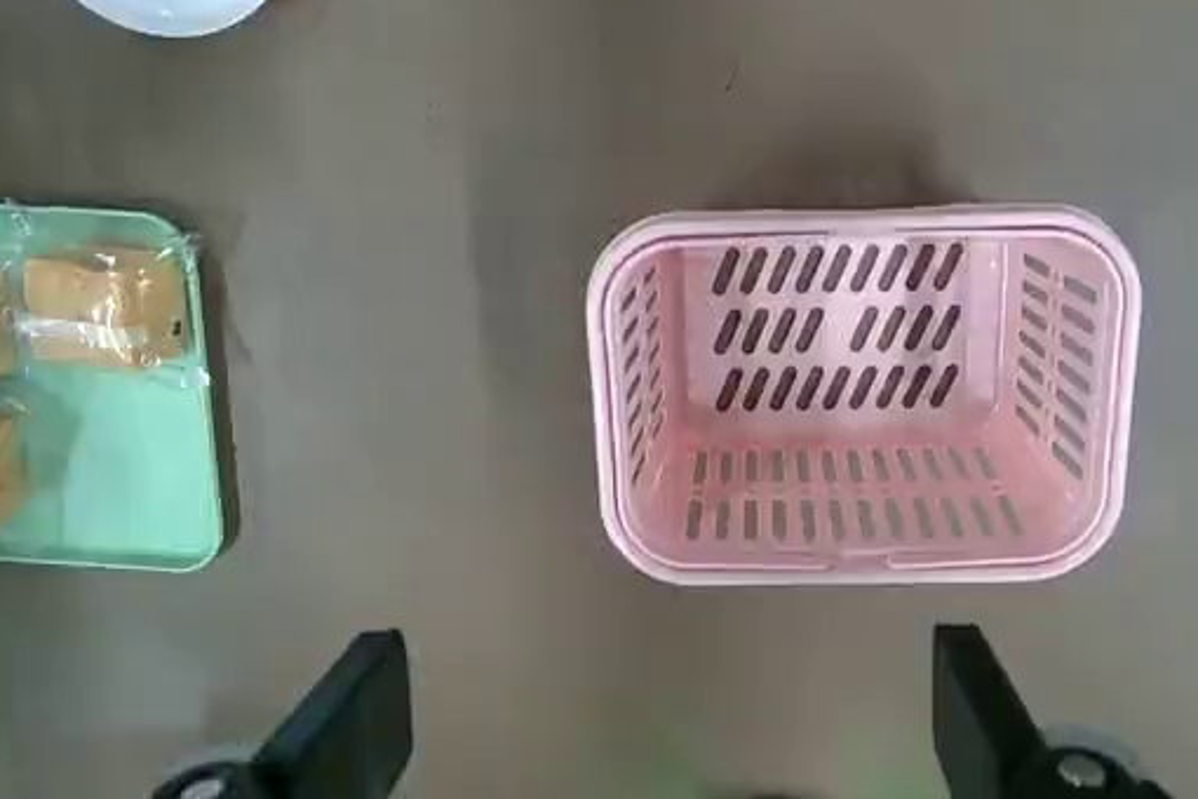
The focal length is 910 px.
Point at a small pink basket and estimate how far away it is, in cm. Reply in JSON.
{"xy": [849, 398], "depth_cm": 62.0}
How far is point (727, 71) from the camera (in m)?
0.567
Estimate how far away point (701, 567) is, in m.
0.486
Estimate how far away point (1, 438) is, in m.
0.625
